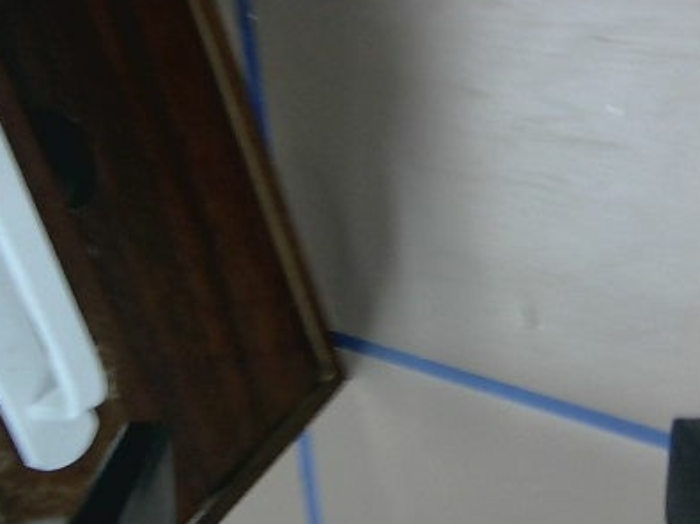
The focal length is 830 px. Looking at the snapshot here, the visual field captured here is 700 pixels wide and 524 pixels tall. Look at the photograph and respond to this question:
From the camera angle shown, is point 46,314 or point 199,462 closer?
point 46,314

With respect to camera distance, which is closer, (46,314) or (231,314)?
(46,314)

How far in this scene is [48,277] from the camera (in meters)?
0.263

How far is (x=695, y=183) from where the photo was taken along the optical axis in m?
0.297

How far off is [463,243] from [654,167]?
3.62 inches

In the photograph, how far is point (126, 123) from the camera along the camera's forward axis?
0.325m

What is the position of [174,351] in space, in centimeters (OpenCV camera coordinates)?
(-7.2, 3.7, 34.4)

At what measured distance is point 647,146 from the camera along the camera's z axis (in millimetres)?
300

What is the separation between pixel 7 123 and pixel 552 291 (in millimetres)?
223

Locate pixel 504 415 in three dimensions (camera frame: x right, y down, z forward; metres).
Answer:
(0.074, 0.074, 0.401)

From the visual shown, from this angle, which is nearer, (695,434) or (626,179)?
(695,434)

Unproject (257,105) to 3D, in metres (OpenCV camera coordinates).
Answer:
(-0.043, -0.073, 0.383)

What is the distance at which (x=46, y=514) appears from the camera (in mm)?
297

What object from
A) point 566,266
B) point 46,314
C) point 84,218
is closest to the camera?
point 46,314

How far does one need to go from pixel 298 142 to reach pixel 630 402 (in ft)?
0.615

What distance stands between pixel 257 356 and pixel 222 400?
1.13 inches

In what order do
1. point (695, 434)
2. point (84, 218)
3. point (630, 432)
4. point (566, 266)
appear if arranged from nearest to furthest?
point (695, 434)
point (84, 218)
point (566, 266)
point (630, 432)

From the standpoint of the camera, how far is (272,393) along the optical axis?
0.393 meters

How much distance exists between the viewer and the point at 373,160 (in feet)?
1.208

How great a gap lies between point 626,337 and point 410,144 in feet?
0.397

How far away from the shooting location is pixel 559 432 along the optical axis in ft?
1.274

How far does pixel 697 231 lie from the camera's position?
1.003ft

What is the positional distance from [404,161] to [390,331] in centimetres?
9.5
